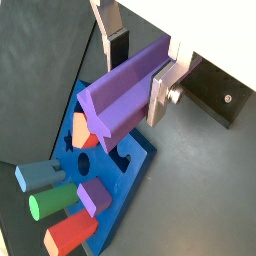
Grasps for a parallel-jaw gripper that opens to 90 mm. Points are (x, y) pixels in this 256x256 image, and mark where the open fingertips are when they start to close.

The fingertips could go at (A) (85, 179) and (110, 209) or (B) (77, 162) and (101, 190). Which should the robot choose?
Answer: A

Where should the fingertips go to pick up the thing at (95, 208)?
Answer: [[86, 178], [109, 212]]

